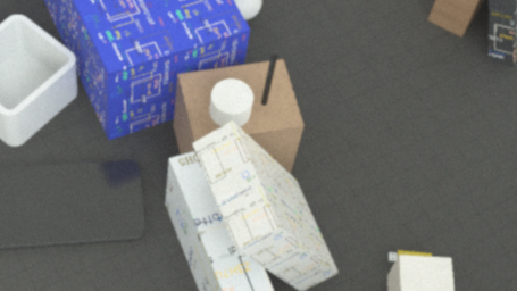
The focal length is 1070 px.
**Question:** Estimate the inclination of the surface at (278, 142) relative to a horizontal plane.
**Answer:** 90°

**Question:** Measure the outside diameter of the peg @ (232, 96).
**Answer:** 3.3 centimetres

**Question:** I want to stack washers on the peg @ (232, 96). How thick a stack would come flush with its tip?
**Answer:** 2.1 centimetres

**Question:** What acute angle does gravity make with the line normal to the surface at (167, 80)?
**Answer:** 90°

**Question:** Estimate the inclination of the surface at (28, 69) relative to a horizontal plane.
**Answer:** 0°

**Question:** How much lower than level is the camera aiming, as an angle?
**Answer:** 58°

